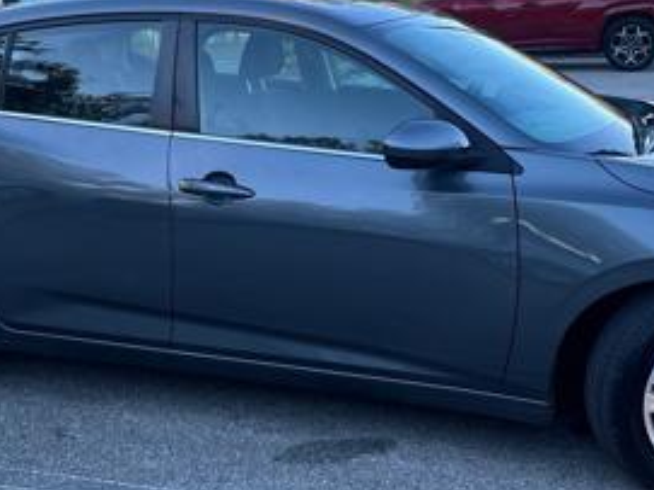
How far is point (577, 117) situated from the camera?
4.17 metres

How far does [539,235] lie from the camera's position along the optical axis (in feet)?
11.8

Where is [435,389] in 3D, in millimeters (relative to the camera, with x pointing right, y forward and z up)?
(363, 3867, -480)

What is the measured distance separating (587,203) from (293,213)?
38.2 inches

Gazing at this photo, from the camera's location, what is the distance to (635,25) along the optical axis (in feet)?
53.2

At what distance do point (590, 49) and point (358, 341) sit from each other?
13558 mm

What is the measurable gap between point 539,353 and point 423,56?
3.62 ft

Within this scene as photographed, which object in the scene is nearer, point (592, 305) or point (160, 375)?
point (592, 305)

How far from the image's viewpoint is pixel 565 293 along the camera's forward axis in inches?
142

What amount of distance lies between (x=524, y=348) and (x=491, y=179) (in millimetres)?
550

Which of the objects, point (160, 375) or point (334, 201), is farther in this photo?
point (160, 375)

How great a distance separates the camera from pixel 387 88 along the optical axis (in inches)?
152

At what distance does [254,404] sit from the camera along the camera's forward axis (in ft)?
14.6

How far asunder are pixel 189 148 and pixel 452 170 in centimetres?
95

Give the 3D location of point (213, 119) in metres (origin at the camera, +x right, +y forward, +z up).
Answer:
(-0.40, 4.05, 0.45)

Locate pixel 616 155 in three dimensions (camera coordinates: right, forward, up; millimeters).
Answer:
(955, 3769, 296)

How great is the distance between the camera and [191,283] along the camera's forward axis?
13.3 ft

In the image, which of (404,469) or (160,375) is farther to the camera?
(160,375)

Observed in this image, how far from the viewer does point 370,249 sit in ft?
12.4

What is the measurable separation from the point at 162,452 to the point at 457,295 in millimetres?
1189

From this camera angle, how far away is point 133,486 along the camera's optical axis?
3.82 m
